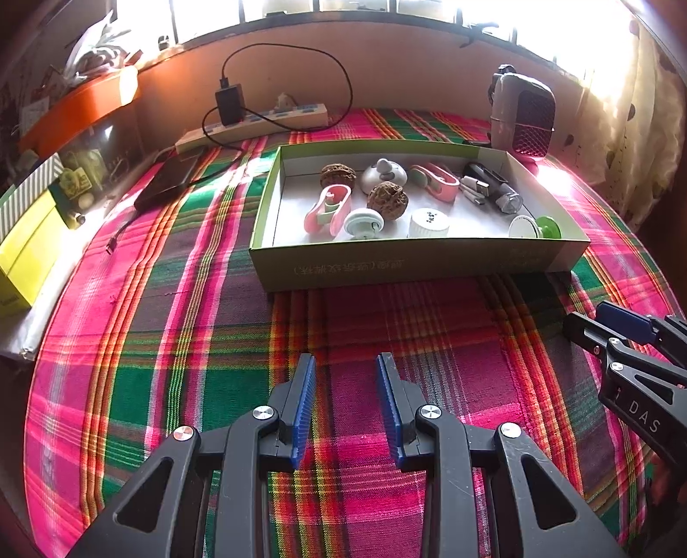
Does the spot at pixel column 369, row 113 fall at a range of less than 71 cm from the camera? Yes.
